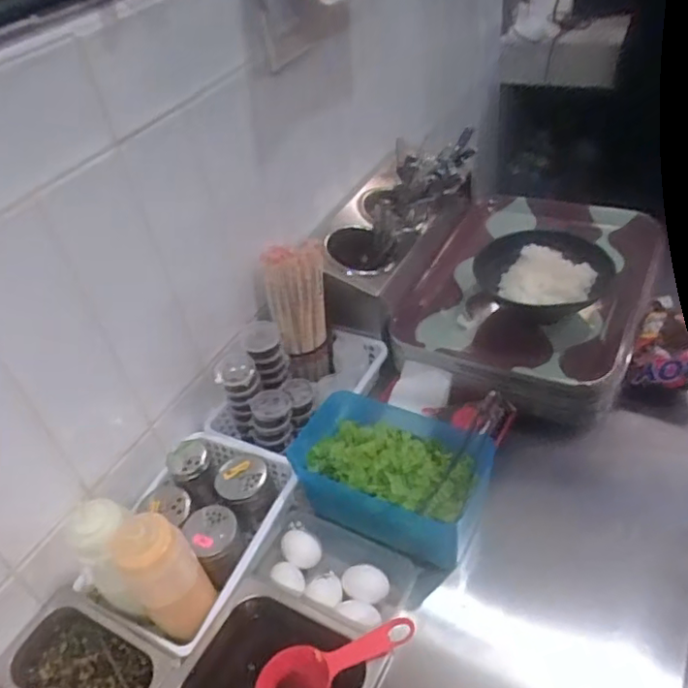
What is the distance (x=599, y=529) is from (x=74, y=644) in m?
0.601

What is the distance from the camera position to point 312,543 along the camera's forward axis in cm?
71.3

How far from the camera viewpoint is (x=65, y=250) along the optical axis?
24.05 inches

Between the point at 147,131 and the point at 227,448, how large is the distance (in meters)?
0.388

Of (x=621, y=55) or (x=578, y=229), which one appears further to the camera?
(x=621, y=55)

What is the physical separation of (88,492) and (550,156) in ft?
4.907

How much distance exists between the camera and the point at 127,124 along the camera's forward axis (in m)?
0.612

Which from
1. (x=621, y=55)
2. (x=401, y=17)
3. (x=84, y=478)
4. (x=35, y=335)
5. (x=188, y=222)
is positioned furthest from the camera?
(x=621, y=55)

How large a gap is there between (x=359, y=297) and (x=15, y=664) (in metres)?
0.619

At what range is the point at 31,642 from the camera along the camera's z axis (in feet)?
2.096

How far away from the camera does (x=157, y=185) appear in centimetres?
69.8

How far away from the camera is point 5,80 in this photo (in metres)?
0.509

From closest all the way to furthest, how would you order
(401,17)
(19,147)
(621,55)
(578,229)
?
1. (19,147)
2. (578,229)
3. (401,17)
4. (621,55)

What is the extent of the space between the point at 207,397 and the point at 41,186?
36.8 centimetres

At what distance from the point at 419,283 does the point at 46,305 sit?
1.889 ft

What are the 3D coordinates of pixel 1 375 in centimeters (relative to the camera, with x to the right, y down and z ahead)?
(-31.9, 2.9, 57.9)

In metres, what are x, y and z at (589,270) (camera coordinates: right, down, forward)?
(0.344, -0.103, 0.870)

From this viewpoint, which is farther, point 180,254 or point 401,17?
point 401,17

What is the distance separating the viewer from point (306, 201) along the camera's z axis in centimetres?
101.1

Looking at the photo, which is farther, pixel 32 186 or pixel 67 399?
pixel 67 399

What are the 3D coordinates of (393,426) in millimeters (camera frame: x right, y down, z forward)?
(60, 100, 750)

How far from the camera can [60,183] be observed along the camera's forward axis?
1.870 feet

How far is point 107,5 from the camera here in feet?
1.851
